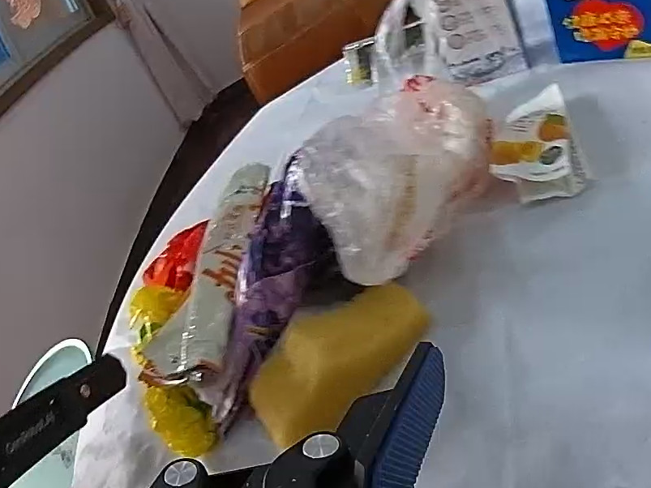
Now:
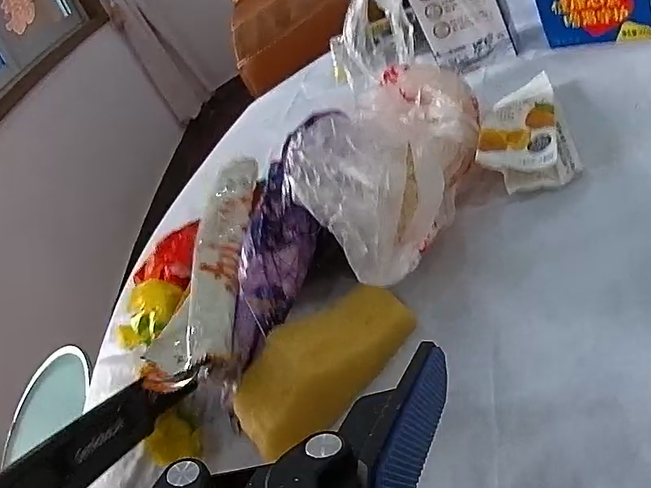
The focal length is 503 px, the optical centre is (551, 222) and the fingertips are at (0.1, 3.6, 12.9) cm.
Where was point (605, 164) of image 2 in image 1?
[614, 174]
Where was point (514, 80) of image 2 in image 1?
[525, 92]
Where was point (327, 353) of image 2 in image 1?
[347, 344]
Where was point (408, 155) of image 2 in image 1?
[410, 167]
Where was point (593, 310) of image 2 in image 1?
[600, 315]
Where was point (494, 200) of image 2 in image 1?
[505, 207]
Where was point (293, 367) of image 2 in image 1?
[314, 358]
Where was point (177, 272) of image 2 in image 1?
[188, 270]
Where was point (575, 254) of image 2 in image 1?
[584, 260]
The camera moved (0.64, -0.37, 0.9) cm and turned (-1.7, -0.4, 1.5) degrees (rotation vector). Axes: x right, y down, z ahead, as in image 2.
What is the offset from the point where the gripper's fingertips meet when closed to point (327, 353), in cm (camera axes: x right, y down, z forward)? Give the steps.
Match in image 1: (347, 344)
Lens distortion: too large to triangulate
Estimated depth ≈ 16.2 cm
Right of the camera ≈ -8.0 cm
Down from the camera ≈ 4.6 cm
Offset = (right, down, depth) - fingertips = (-8.0, 4.6, 16.2) - (0.1, 3.6, 12.9) = (-8.1, 1.0, 3.3) cm
Would closing now pinch that exact spot? no
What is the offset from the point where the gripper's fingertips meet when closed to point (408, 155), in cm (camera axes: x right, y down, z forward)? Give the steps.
Match in image 1: (410, 167)
Lens distortion: too large to triangulate
Estimated depth ≈ 17.8 cm
Right of the camera ≈ -5.3 cm
Down from the camera ≈ -2.5 cm
Offset = (right, down, depth) - fingertips = (-5.3, -2.5, 17.8) - (0.1, 3.6, 12.9) = (-5.4, -6.1, 4.9) cm
Would closing now pinch that exact spot? no
